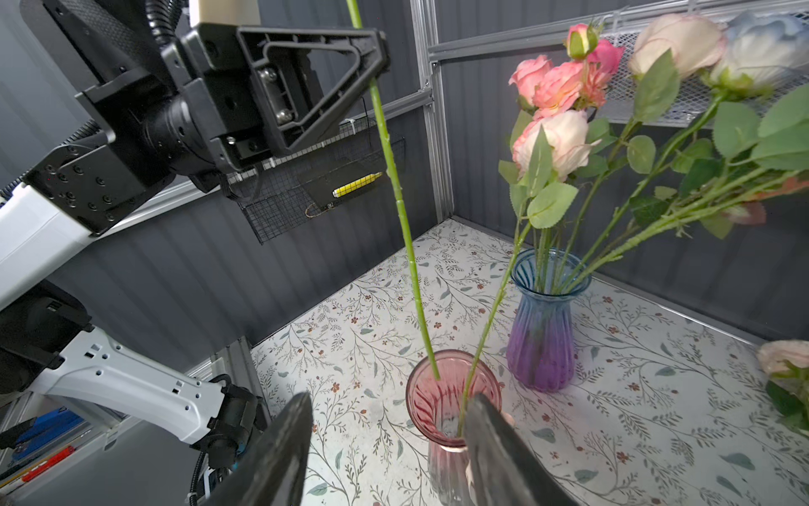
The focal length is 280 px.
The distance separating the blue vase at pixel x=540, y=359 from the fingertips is 43.2 cm.
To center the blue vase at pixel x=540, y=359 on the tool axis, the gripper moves 23.8 cm to the right and 25.6 cm down.
